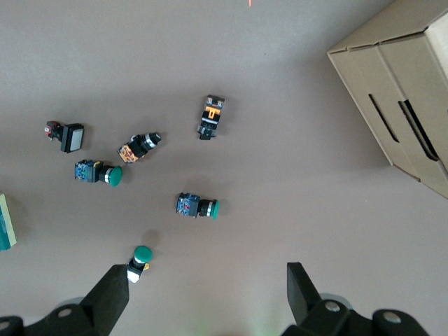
Which way is the cardboard box located at x=399, y=92, left or right of the gripper jaws?
Answer:
right
How much more forward travel do the fingers need to be level with the cardboard box located at x=399, y=92 (inches)? Roughly is fine.
Answer:
6 inches
